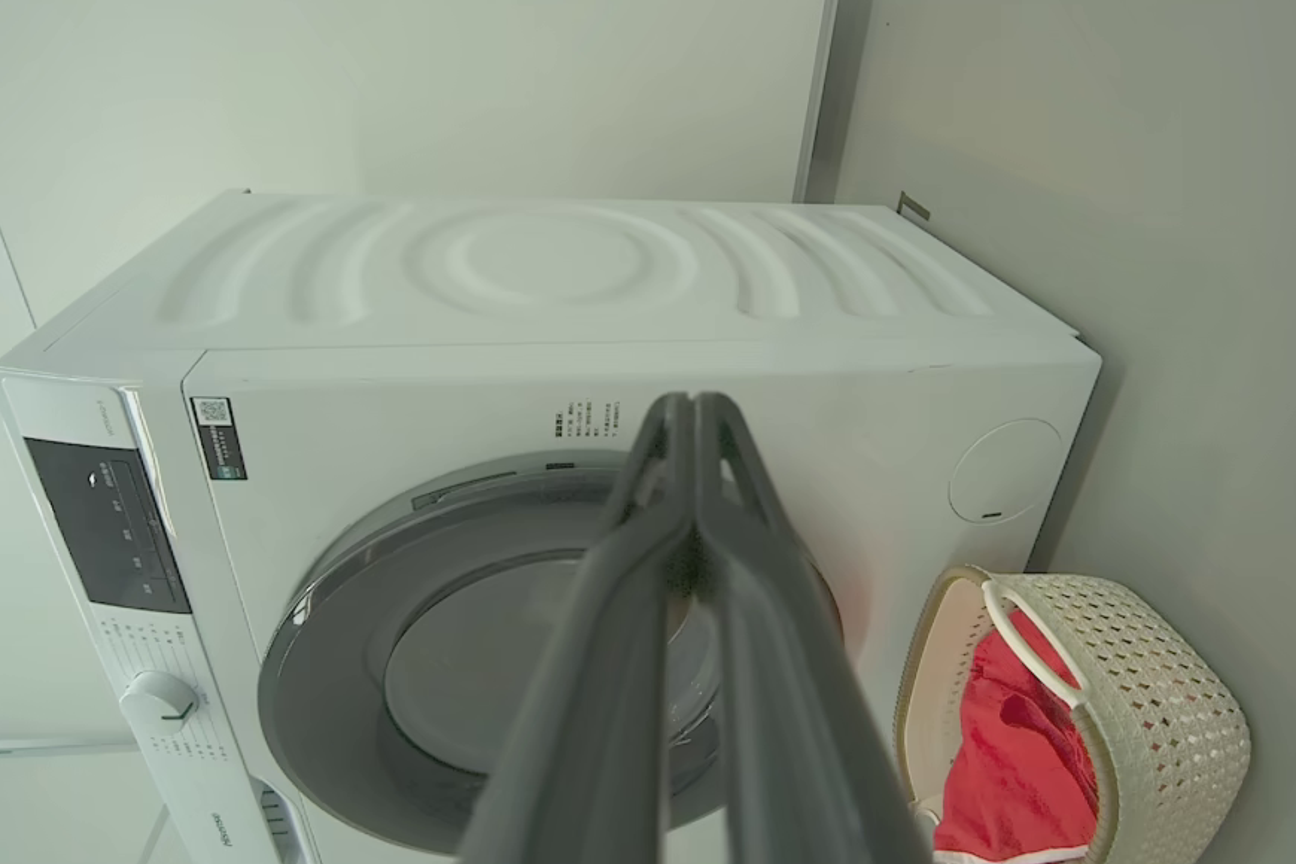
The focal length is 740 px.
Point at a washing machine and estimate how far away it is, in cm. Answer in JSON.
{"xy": [326, 407], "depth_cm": 44.6}
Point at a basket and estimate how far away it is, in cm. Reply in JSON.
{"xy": [1153, 705], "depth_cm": 44.2}
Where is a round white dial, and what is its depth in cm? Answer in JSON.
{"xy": [161, 702], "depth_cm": 52.8}
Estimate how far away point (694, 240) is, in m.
0.627
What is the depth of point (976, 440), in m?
0.553
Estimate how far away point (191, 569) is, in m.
0.491
